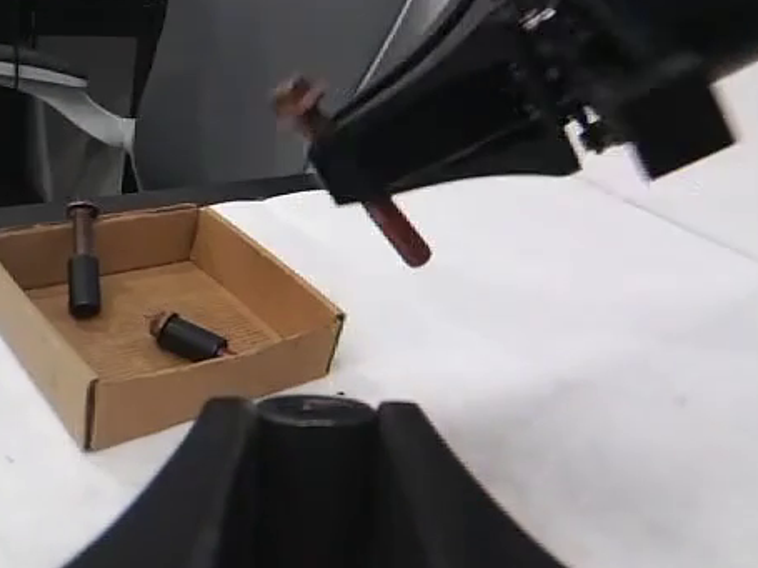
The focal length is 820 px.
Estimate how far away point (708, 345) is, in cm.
58.7
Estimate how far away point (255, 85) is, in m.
1.075
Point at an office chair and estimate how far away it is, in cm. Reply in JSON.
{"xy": [270, 25], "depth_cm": 106.6}
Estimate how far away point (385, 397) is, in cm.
45.6
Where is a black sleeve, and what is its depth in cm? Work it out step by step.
Position in the image: (309, 527)
Edge pixels: (252, 532), (373, 538)
Size in the image = sqrt((373 - 252)^2 + (538 - 532)^2) = 121 px
Real size ≈ 1.5 cm
Depth = focal length * real size / size in the image = 820 * 1.5 / 121 = 10.2 cm
